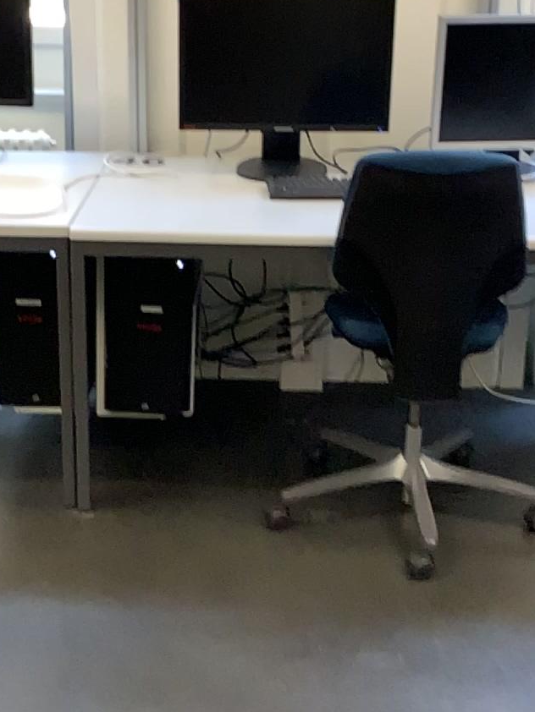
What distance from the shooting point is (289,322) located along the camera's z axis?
13.3ft

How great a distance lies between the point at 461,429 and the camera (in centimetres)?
375

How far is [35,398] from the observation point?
11.8 feet

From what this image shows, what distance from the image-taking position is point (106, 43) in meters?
3.81

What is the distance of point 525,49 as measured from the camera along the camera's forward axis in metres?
3.52

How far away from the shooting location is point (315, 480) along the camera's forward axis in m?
3.40

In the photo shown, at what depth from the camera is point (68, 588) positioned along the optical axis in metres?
2.99

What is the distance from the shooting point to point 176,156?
3794mm
